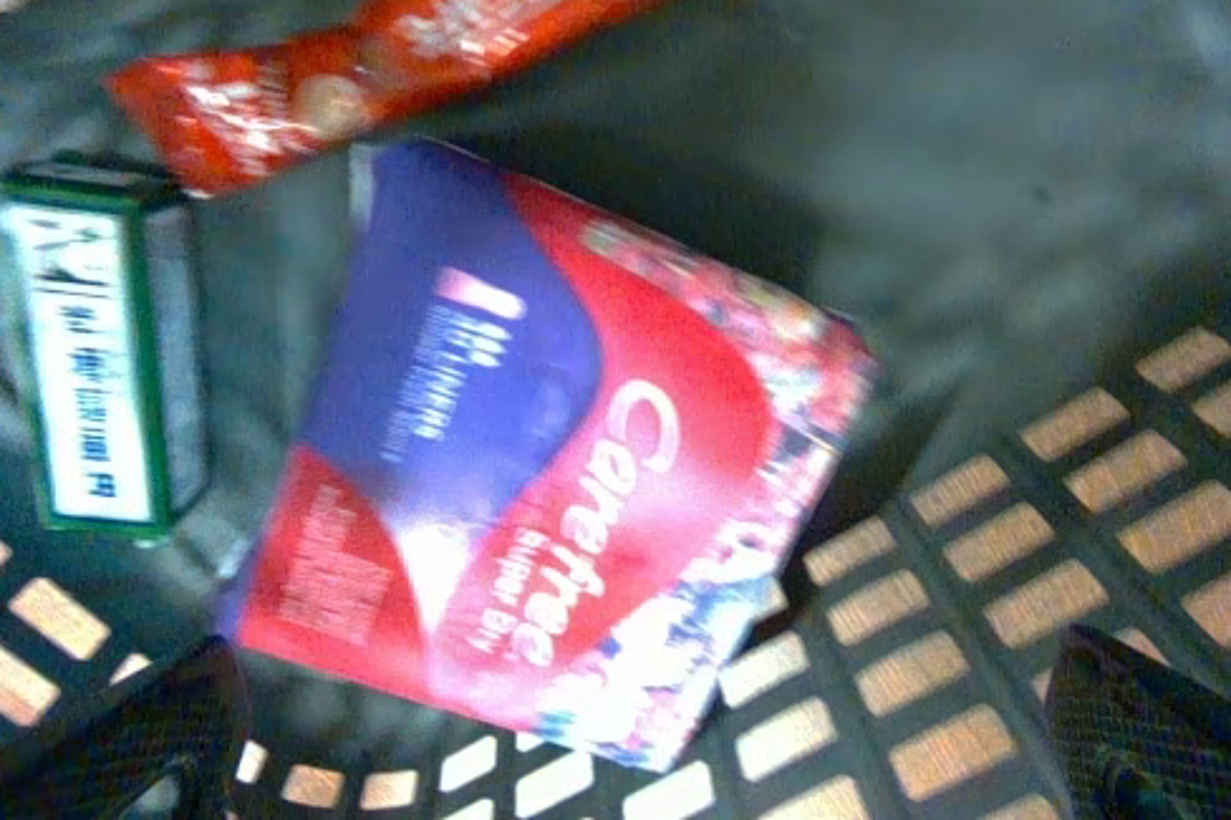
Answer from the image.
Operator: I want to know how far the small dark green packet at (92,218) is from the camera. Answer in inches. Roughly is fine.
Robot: 7 in
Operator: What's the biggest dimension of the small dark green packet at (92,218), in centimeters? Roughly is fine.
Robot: 10 cm
